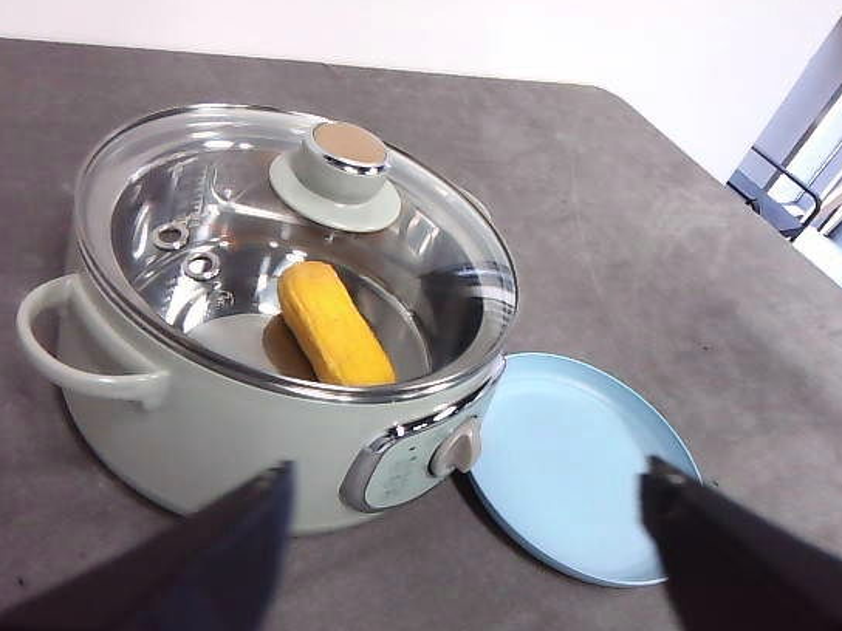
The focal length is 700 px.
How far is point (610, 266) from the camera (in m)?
0.766
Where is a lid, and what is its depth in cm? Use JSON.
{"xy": [205, 198], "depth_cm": 42.5}
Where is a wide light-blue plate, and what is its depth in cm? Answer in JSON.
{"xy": [570, 438], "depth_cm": 54.3}
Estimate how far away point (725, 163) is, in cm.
167.3
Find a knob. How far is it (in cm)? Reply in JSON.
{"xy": [455, 453], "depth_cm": 38.6}
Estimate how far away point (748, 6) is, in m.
1.249
